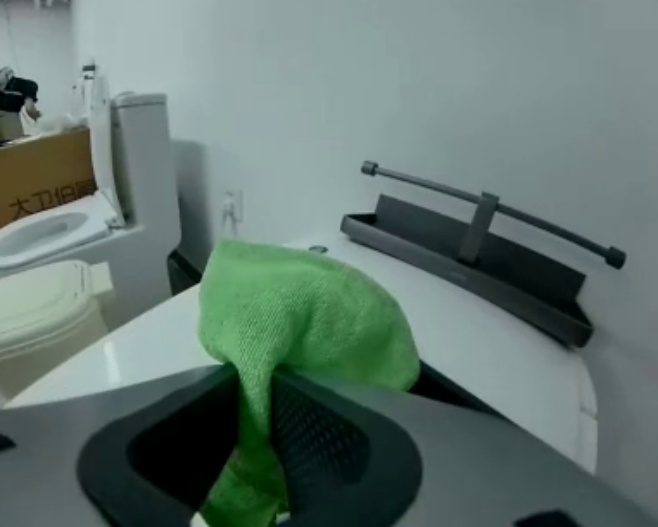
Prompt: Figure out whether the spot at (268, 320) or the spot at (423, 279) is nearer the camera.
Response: spot at (268, 320)

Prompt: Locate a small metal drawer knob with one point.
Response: not found

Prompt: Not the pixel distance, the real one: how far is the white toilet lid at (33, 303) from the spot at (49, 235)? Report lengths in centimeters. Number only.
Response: 50

